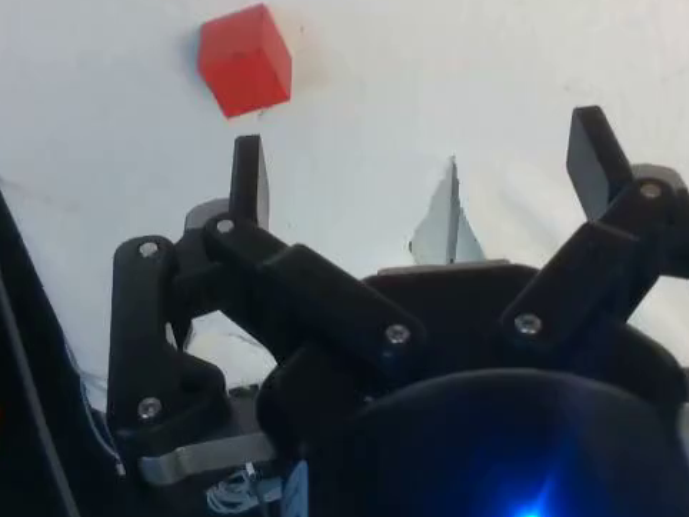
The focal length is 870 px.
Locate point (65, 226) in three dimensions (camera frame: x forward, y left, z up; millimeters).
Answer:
(755, 245, 28)

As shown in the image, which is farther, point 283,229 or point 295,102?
point 283,229

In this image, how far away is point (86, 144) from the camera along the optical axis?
0.688 meters

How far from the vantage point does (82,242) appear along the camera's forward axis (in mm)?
769

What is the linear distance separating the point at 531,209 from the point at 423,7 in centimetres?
21.8

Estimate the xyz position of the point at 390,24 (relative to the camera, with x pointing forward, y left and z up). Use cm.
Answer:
(60.9, -3.2, 16.3)

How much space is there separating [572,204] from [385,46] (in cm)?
22.5

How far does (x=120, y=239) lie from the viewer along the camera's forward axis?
2.519 feet

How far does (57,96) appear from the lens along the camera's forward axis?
65.3 centimetres

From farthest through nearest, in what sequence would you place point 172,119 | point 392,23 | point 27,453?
point 27,453 > point 172,119 > point 392,23

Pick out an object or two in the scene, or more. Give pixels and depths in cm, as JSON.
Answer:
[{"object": "red cube", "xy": [245, 59], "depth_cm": 56.6}]

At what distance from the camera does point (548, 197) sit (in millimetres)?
731

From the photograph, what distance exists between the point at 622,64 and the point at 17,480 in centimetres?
89.6

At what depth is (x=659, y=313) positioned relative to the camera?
0.839m

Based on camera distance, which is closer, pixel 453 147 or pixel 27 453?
pixel 453 147

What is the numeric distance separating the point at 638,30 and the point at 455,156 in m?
0.161

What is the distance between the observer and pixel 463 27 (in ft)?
2.005

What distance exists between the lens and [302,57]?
24.72 inches
